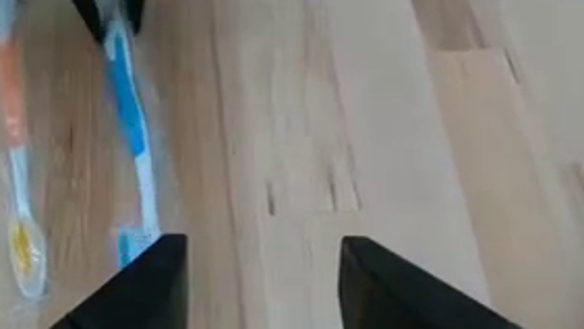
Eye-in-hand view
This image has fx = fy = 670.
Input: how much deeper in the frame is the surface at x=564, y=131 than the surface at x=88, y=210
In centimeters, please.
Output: 4.6 cm
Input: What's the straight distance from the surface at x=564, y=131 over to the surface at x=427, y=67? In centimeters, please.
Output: 6.5 cm
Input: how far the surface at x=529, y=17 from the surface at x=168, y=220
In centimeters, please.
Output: 20.4 cm
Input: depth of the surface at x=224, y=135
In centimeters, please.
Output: 29.4 cm
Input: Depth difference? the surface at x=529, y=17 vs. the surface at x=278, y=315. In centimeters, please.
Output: 8.4 cm
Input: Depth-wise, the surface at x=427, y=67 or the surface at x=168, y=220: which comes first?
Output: the surface at x=168, y=220
